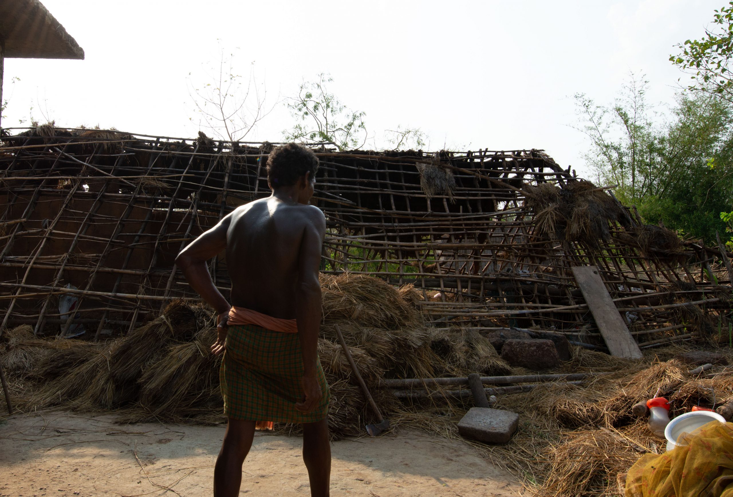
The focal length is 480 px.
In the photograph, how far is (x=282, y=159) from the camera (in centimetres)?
200

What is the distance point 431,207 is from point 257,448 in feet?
18.6

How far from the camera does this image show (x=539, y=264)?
701 cm

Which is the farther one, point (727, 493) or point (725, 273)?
point (725, 273)

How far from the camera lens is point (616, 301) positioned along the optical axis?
6.52 metres

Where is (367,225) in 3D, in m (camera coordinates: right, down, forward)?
(0.02, -0.34, 6.88)

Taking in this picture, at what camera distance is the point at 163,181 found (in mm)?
6746

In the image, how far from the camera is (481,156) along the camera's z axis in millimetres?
7984

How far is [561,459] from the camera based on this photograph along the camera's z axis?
8.97ft

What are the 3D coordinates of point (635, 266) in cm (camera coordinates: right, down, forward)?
(431, 28, 762)

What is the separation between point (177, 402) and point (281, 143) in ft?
12.6

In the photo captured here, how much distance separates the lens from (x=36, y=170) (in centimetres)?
697

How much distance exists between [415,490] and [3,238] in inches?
257

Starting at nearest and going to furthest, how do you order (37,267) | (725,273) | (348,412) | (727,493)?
1. (727,493)
2. (348,412)
3. (37,267)
4. (725,273)

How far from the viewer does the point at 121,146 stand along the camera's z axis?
23.2ft

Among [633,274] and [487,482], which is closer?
[487,482]

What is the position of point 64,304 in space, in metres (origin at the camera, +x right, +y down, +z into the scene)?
(-3.79, 0.71, 5.98)

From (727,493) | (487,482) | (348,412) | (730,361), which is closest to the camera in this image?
(727,493)

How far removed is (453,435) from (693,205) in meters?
16.7

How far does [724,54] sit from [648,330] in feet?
14.6

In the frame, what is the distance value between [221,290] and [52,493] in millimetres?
3585

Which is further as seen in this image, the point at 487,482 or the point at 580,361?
the point at 580,361

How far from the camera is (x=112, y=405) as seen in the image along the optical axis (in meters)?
3.85
